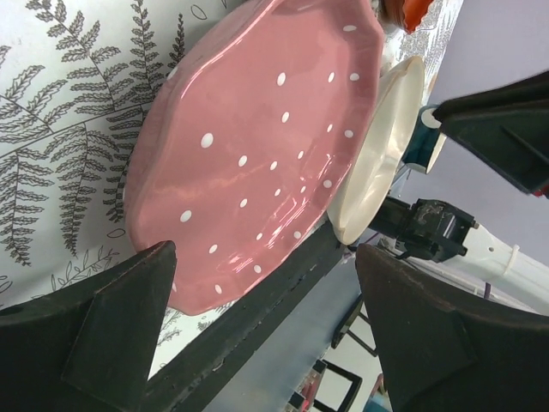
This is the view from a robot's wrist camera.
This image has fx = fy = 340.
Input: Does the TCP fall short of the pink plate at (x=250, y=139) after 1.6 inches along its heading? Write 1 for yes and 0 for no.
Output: 1
